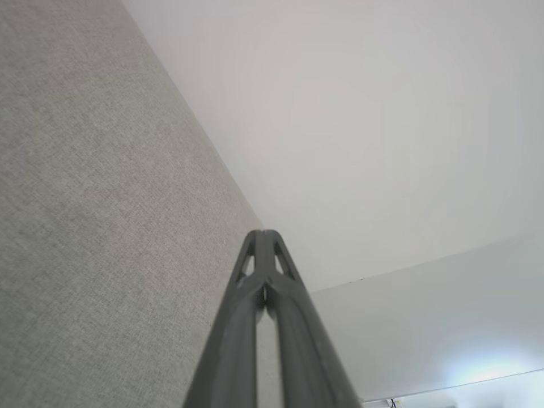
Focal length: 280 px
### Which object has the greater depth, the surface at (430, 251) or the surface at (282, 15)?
I'd go with the surface at (430, 251).

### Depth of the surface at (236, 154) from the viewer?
That's 63.6 cm.

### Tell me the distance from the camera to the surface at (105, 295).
17.1 cm.

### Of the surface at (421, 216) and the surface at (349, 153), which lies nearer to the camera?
It's the surface at (349, 153).

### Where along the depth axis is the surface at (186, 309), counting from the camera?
Depth: 22.9 cm.

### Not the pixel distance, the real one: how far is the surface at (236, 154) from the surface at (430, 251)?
That's roughly 61.6 cm.

